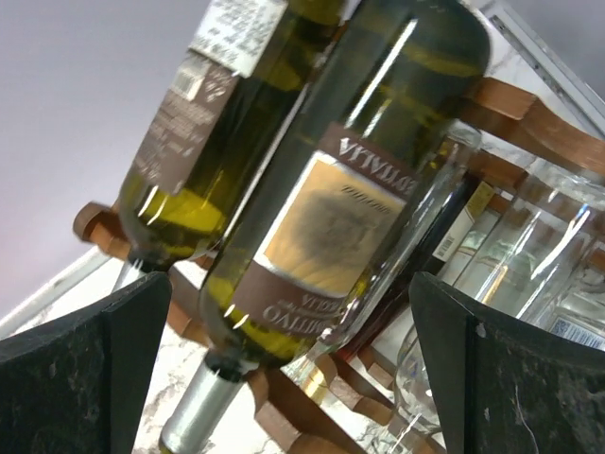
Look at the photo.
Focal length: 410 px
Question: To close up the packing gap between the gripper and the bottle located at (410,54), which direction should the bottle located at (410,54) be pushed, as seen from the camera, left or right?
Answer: left

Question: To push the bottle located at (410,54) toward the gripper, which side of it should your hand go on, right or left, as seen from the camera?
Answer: right

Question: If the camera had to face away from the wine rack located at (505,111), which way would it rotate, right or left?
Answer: left

